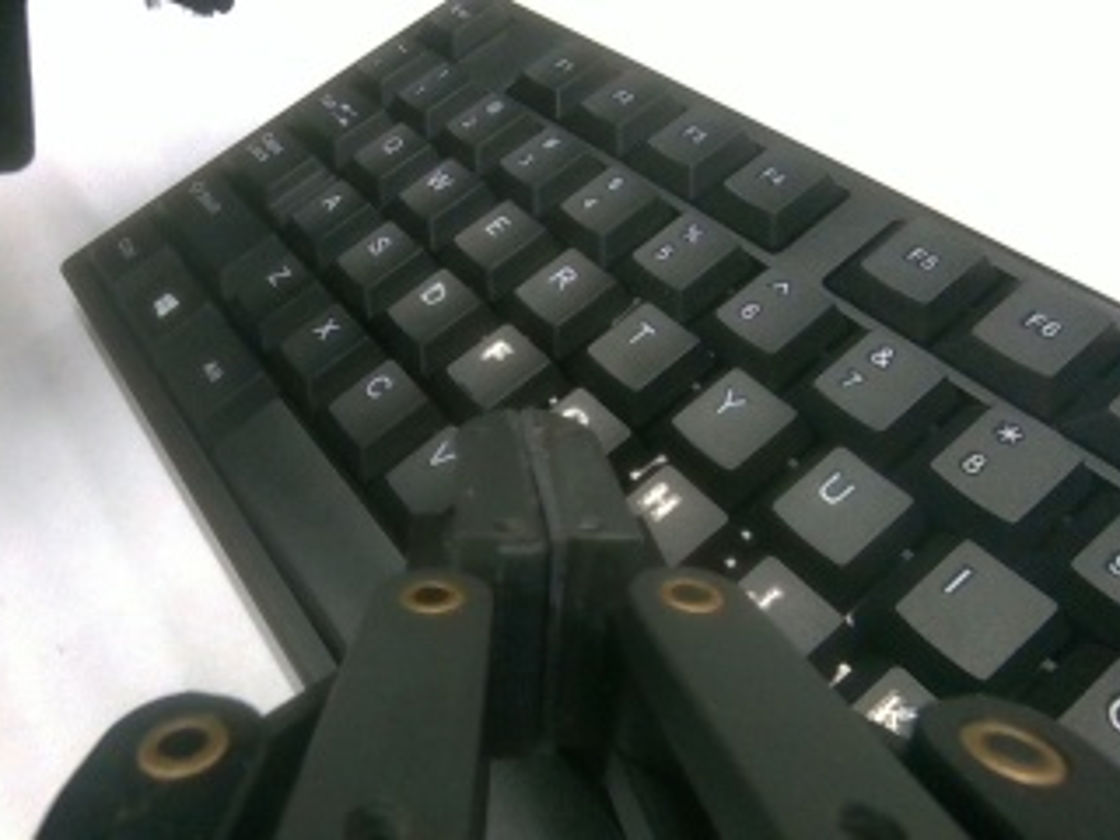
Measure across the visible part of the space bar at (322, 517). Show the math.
Actual size ≈ 1.6 cm
Opposite edges: (270, 552), (355, 496)
Size in pixels = √((355 - 270)² + (552 - 496)²) = 102 px
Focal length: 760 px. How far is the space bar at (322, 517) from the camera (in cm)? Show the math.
Depth = focal length · actual size / size in pixels = 760 · 1.6 / 102 = 11.9 cm
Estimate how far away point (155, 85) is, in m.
0.24
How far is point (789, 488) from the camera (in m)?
0.10
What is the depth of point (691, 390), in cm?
12.0
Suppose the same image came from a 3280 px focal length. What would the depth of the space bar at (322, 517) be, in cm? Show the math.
Depth = focal length · actual size / size in pixels = 3280 · 1.6 / 102 = 51.5 cm
